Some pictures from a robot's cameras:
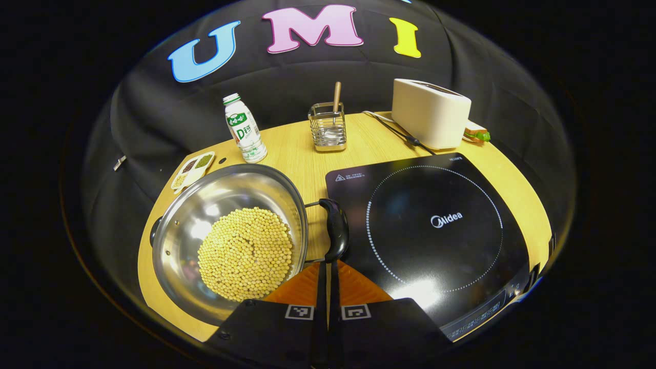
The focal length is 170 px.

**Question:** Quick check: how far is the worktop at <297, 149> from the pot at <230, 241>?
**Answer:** 29.9 centimeters

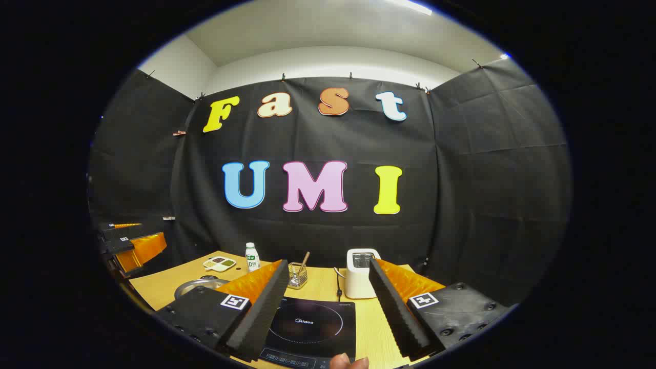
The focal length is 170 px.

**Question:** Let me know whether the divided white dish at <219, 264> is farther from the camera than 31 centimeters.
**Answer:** yes

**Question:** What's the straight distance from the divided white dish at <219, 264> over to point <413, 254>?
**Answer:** 120.1 centimeters

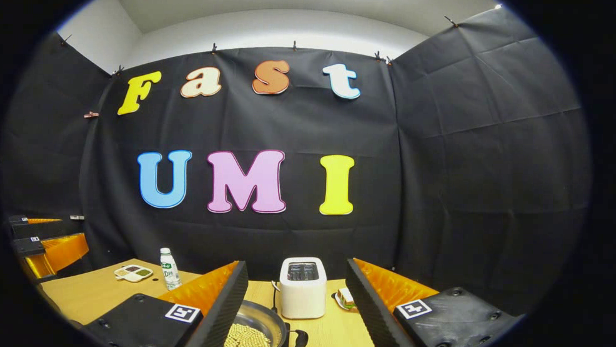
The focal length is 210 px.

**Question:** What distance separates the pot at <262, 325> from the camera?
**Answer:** 37.5 centimeters

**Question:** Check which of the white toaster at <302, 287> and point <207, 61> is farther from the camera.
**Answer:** point <207, 61>

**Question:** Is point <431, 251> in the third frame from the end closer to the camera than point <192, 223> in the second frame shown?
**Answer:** yes

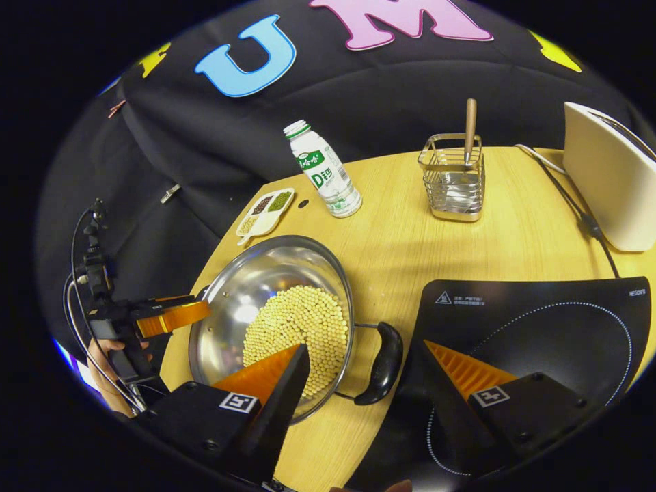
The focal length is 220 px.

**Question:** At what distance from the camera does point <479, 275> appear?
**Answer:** 20.9 centimeters

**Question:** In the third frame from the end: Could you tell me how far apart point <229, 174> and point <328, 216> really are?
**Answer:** 68.5 centimeters

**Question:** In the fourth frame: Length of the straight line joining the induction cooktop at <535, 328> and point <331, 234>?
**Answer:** 34.7 centimeters

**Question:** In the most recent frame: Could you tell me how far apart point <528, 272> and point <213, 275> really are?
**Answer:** 64.0 centimeters

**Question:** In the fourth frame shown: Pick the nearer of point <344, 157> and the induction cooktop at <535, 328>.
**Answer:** the induction cooktop at <535, 328>

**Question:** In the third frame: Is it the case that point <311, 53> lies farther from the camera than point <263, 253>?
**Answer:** yes

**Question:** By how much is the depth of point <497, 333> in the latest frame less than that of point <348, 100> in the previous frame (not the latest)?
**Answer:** 88.8 centimeters

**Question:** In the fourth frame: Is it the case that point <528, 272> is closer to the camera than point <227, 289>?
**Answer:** yes

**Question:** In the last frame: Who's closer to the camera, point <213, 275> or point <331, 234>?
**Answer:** point <331, 234>

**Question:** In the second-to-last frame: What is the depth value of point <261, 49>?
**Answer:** 99.1 centimeters

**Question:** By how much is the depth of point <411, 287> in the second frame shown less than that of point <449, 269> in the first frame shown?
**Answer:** 3.4 centimeters

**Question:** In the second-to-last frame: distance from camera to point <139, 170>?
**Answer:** 76.2 centimeters

